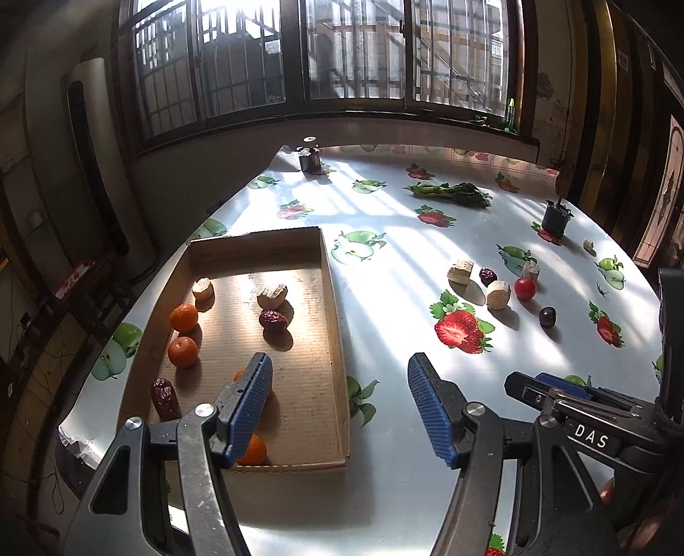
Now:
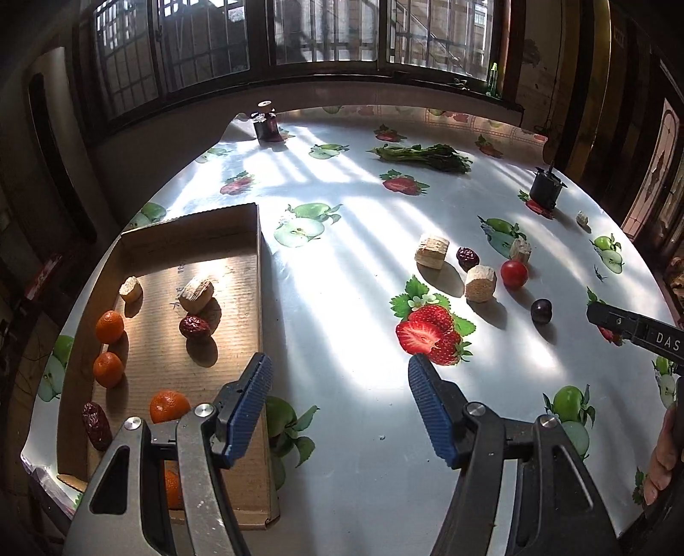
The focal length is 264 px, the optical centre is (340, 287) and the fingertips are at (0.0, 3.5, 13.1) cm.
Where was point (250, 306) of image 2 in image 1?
[319, 307]
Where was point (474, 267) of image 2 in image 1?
[493, 282]
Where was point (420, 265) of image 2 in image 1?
[451, 281]
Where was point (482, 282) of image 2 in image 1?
[499, 293]
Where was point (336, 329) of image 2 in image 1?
[388, 326]
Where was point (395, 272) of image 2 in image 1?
[432, 286]
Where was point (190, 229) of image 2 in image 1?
[256, 244]
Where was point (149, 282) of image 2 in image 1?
[219, 284]
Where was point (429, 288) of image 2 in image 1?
[458, 299]
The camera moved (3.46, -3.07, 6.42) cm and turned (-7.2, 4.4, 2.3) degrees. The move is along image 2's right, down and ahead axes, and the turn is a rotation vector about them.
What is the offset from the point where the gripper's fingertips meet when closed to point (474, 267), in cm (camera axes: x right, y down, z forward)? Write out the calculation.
Match in image 1: (493, 282)
Lens distortion: large, but it has little effect on this depth
Without the rotation = (493, 282) rotated by (7.2, -4.4, -2.3) degrees = (468, 244)
Disparity in y = 244 - 267 = -23 px
Pixels from centre = 244 - 287 = -43 px
Depth = (focal length × move down - pixels from centre × move ahead) / disparity = (264 × (-3.07) - (-43) × 6.42) / (-23) = (-810.48 - (-276.06)) / (-23) = -534.42 / (-23) = 23.2 cm
Right of the camera ≈ 13.0 cm
Down from the camera ≈ -1.9 cm
From the fingertips = (right, down, depth) - fingertips = (13.0, -1.9, 23.2) - (0.0, 3.5, 13.1) = (13.0, -5.4, 10.1) cm
Between the fingers? no
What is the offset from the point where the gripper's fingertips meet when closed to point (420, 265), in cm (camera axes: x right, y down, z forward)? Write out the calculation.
Match in image 1: (451, 281)
Lens distortion: small
Without the rotation = (451, 281) rotated by (7.2, -4.4, -2.3) degrees = (428, 244)
Disparity in y = 244 - 265 = -21 px
Pixels from centre = 244 - 287 = -43 px
Depth = (focal length × move down - pixels from centre × move ahead) / disparity = (264 × (-3.07) - (-43) × 6.42) / (-21) = (-810.48 - (-276.06)) / (-21) = -534.42 / (-21) = 25.4 cm
Right of the camera ≈ 7.9 cm
Down from the camera ≈ -2.3 cm
From the fingertips = (right, down, depth) - fingertips = (7.9, -2.3, 25.4) - (0.0, 3.5, 13.1) = (7.9, -5.8, 12.3) cm
Between the fingers? no
